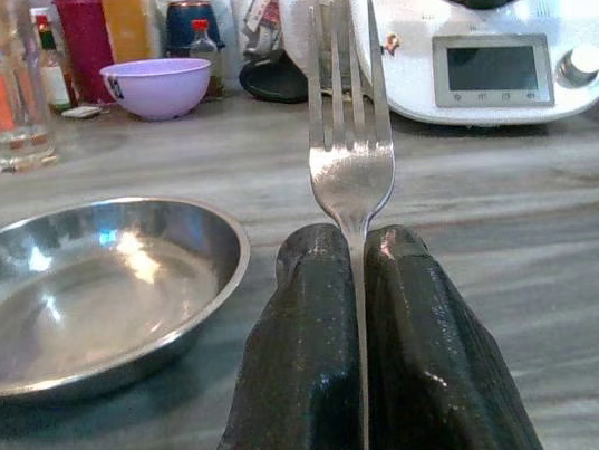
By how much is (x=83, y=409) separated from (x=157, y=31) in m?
0.625

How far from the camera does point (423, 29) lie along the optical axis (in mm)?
480

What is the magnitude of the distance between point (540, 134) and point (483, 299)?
31.7 centimetres

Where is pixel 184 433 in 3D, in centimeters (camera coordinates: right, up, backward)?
(-4.2, -7.7, -16.8)

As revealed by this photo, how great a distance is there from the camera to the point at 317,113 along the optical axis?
0.131m

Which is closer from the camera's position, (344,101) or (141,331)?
(344,101)

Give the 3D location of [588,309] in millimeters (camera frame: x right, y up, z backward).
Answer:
(142, -42, -220)

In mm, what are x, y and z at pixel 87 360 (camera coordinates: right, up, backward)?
(-94, -60, -203)

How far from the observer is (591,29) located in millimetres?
466

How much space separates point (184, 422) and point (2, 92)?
0.374 m

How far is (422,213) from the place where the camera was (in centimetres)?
31.9

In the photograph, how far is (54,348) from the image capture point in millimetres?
209

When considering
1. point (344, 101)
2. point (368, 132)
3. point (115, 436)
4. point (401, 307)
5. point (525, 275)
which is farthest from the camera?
point (525, 275)

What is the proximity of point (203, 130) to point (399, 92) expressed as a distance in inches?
9.06

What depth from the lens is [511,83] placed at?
18.05 inches

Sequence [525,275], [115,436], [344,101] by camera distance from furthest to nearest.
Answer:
[525,275], [115,436], [344,101]

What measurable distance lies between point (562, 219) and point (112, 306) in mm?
288

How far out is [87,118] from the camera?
1.992ft

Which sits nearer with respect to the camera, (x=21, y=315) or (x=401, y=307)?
(x=401, y=307)

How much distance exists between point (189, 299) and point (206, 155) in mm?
250

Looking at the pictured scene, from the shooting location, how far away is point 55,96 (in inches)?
24.96

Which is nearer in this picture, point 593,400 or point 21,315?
point 593,400

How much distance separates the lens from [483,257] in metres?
0.266
